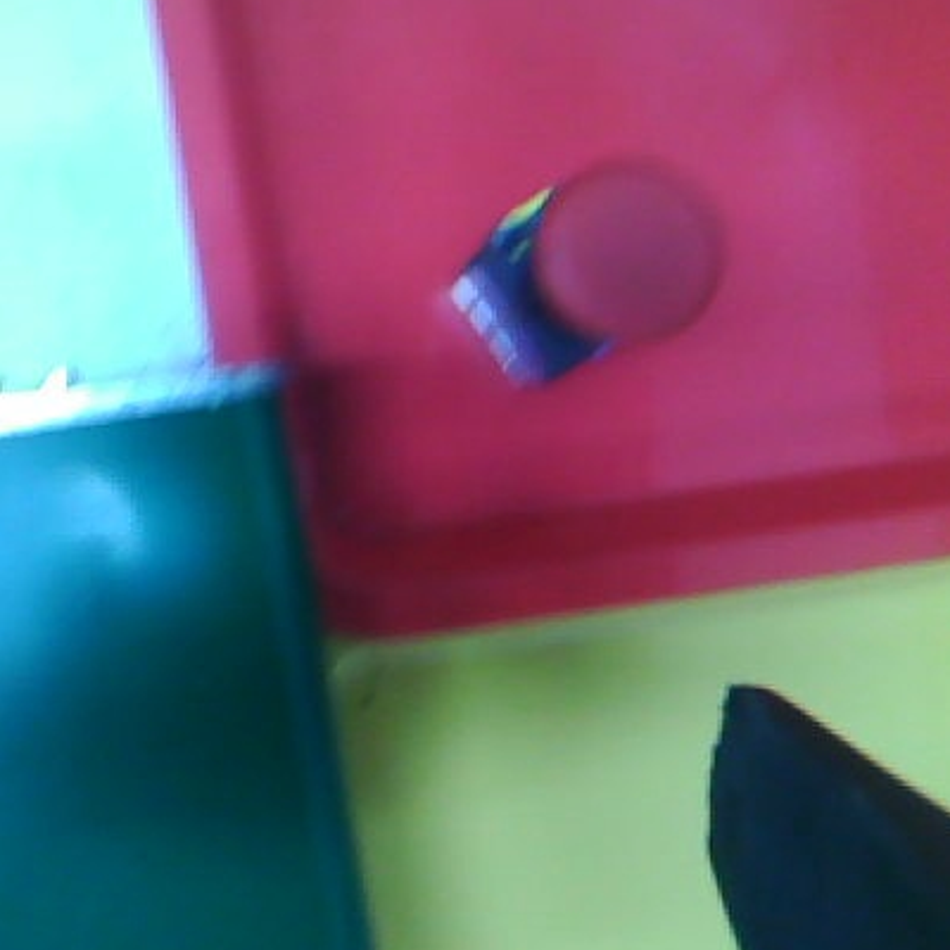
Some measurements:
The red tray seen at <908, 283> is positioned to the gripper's right.
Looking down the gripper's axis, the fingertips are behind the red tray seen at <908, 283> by 22.5 cm.
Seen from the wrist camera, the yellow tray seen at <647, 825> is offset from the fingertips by 8.1 cm right.
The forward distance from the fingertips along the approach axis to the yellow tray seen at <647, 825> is 16.5 cm.
